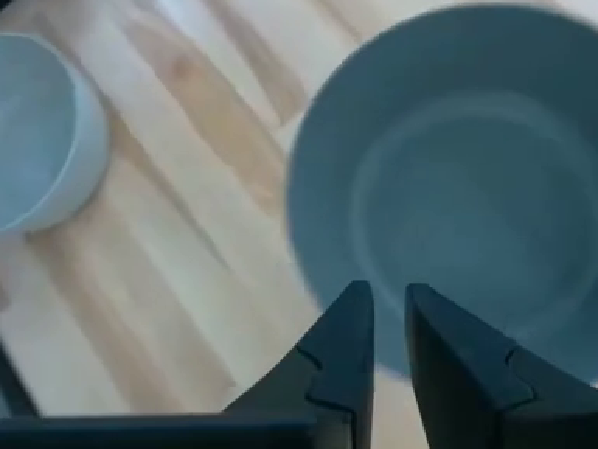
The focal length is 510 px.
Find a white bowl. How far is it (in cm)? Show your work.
Pixel: (3, 132)
Opposite edges: (2, 34), (2, 232)
Span in the image = 232 - 34 = 198 px
True span ≈ 15.2 cm
Distance from the camera = focal length · true span / span in the image = 510 · 15.2 / 198 = 39.2 cm
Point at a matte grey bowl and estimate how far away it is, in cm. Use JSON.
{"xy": [497, 173], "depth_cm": 25.2}
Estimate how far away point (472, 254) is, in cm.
24.9
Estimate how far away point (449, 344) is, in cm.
7.9
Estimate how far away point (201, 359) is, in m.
0.37
